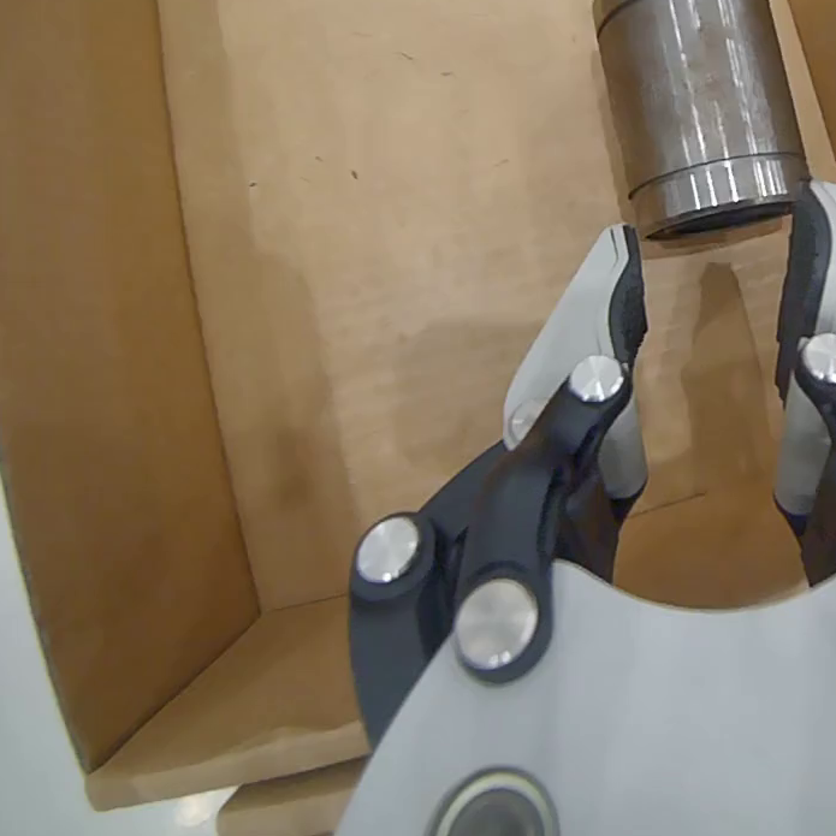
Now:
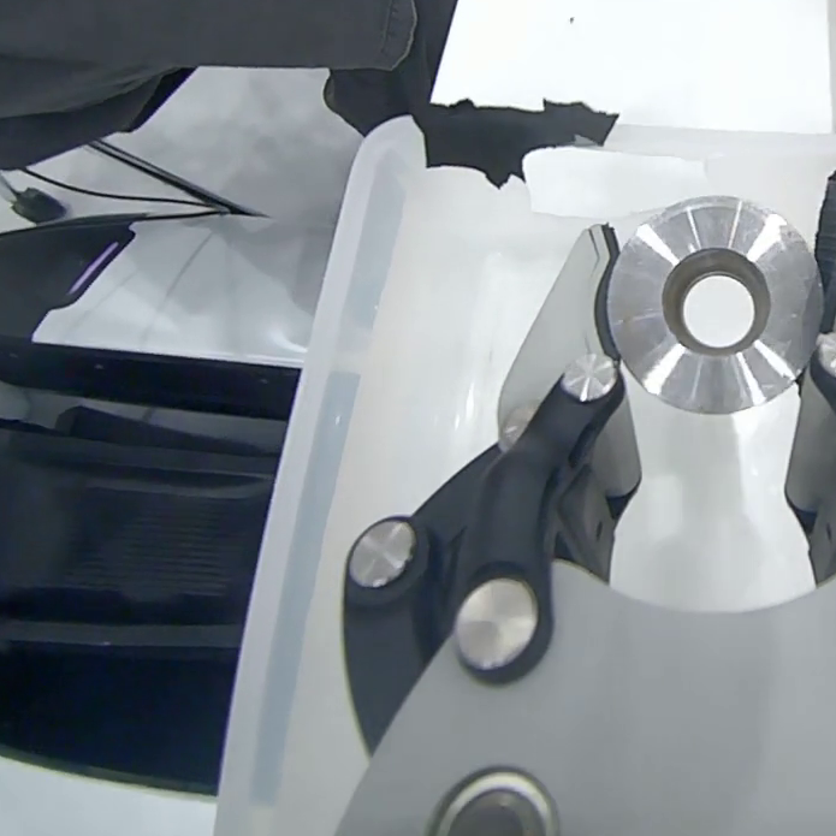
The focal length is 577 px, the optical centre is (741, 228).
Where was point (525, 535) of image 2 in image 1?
on the gripper
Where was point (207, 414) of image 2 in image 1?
out of view
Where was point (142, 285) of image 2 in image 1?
out of view
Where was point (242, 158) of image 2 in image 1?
out of view
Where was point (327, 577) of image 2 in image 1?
out of view
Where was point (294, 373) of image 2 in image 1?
out of view
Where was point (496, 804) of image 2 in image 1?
on the gripper
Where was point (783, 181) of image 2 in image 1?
out of view
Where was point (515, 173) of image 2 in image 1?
out of view
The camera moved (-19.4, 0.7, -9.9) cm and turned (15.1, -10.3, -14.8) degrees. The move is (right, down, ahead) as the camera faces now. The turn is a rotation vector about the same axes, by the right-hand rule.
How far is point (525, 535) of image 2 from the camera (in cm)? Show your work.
Same point in image 1: it moves with the camera, so can't triangulate
Estimated depth ≈ 6.6 cm
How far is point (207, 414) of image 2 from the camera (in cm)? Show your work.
Same point in image 1: out of view, so can't triangulate
Estimated depth ≈ 56.4 cm
